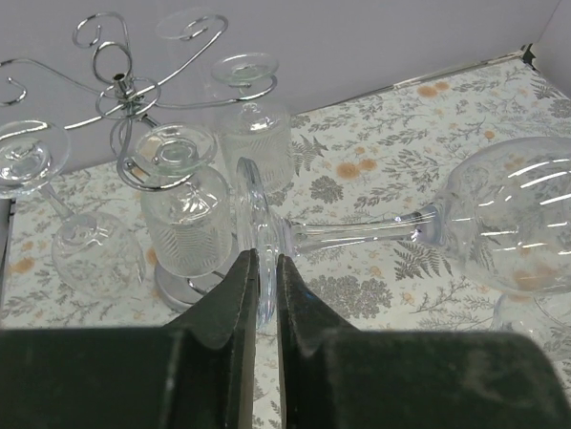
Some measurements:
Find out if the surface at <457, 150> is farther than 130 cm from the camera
nope

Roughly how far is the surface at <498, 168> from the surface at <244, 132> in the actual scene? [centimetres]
20.4 cm

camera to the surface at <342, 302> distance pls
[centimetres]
54.1 cm

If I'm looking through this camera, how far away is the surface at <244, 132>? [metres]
0.318 m

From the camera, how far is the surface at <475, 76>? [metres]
0.834 m

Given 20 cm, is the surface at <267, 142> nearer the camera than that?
nope

